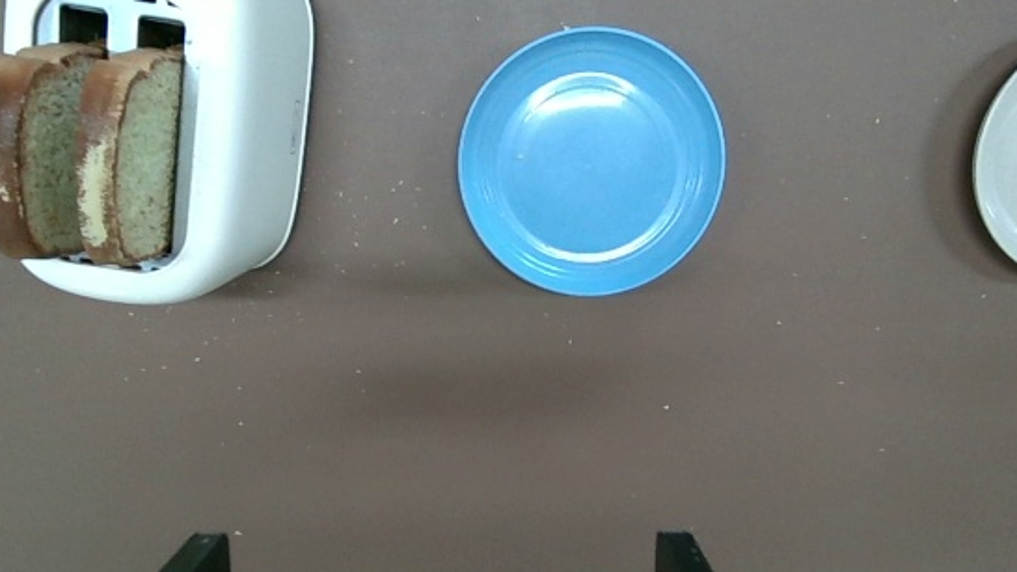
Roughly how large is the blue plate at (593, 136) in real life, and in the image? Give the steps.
Actual size ≈ 19.7 cm
Opposite edges: (591, 28), (591, 295)
Apparent size = 295 − 28 = 267 px
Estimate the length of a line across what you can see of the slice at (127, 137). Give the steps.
Actual size ≈ 10.2 cm
Opposite edges: (120, 262), (133, 50)
Apparent size = √((133 − 120)² + (262 − 50)²) = 212 px
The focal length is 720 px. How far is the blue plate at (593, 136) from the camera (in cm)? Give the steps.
Depth = focal length × actual size ÷ apparent size = 720 × 19.7 ÷ 267 = 53.1 cm
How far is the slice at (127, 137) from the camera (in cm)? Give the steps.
Depth = focal length × actual size ÷ apparent size = 720 × 10.2 ÷ 212 = 34.6 cm
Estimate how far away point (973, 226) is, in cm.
57.5
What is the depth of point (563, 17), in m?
0.537
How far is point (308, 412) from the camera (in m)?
0.597
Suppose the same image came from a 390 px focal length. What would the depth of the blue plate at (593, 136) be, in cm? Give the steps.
Depth = focal length × actual size ÷ apparent size = 390 × 19.7 ÷ 267 = 28.8 cm
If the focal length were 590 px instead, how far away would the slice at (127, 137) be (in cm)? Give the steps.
Depth = focal length × actual size ÷ apparent size = 590 × 10.2 ÷ 212 = 28.4 cm
